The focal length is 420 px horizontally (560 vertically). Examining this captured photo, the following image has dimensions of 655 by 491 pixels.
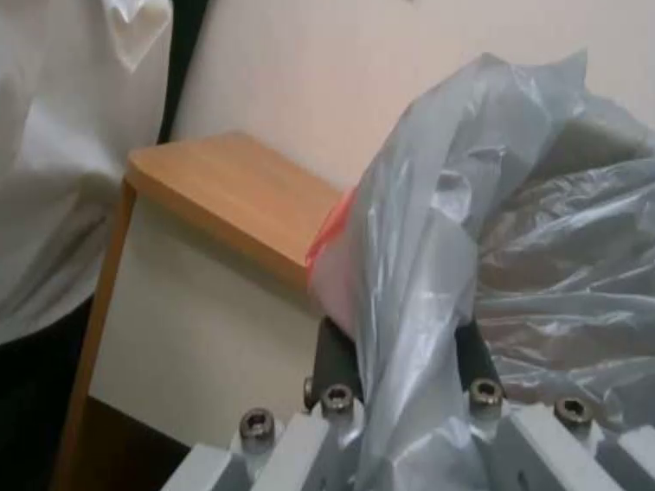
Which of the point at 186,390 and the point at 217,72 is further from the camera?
the point at 217,72

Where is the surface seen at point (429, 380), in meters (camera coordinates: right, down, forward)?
(0.025, 0.025, 0.100)

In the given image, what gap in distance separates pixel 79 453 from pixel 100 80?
0.833ft

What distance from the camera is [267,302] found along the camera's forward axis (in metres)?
0.348

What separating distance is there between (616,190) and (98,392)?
0.391 metres

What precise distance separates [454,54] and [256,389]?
0.447 metres

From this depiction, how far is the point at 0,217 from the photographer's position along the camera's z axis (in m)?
0.313

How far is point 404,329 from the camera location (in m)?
0.104

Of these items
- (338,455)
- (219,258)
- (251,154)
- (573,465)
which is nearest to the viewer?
(573,465)

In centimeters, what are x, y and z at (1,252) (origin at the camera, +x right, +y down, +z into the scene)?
(-24.0, 0.4, 32.4)

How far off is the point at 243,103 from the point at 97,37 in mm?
266

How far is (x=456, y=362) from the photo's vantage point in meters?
0.106

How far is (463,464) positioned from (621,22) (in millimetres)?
671

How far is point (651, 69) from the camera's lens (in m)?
0.579

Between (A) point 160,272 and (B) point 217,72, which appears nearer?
(A) point 160,272

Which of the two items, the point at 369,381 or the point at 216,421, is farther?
the point at 216,421

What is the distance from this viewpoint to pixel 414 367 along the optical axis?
10.0 cm

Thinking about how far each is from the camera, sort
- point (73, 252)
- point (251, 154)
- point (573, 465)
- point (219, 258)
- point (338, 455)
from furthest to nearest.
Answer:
point (251, 154) → point (73, 252) → point (219, 258) → point (338, 455) → point (573, 465)

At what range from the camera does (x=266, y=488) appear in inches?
2.99

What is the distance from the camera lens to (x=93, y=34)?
365 mm

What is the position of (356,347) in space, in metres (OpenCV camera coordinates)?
(0.008, 0.022, 0.118)

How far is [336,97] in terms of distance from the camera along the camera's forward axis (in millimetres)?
615

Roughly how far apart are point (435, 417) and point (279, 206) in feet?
1.110
